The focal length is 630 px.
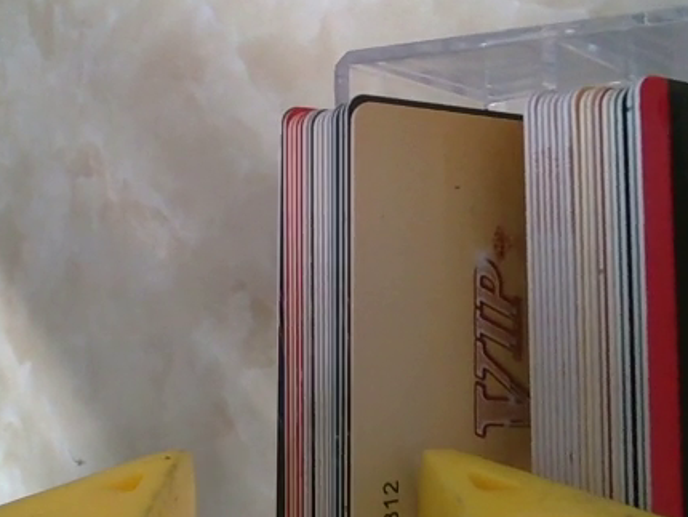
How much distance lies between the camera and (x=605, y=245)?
0.09 m

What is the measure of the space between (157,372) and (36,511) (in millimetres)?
145

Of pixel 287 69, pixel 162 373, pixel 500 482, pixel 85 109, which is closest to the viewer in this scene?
pixel 500 482

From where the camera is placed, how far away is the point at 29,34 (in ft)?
0.81

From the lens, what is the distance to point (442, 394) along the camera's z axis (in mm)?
105

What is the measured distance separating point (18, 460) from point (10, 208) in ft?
0.34

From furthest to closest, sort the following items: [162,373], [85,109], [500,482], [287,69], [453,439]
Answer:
1. [85,109]
2. [162,373]
3. [287,69]
4. [453,439]
5. [500,482]

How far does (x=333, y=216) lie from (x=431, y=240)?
0.057ft

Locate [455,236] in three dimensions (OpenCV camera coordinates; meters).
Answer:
(0.019, -0.004, 0.107)

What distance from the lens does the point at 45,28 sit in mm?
244

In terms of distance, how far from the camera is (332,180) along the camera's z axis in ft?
0.32

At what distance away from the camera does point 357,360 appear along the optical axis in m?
0.10

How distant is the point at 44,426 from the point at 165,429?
2.56 inches

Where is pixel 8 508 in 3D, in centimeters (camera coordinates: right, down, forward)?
(-3.9, 2.9, 7.0)

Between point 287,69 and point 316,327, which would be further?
point 287,69

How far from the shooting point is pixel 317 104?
18.4cm

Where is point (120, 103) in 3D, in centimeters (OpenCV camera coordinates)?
(-8.1, -5.6, 22.2)

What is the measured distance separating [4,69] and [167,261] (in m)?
0.13

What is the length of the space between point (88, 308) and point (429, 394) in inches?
6.53

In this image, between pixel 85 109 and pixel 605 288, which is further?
pixel 85 109

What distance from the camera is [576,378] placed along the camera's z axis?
0.10m

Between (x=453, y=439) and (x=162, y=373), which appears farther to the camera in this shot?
(x=162, y=373)

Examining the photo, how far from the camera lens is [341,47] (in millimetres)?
180
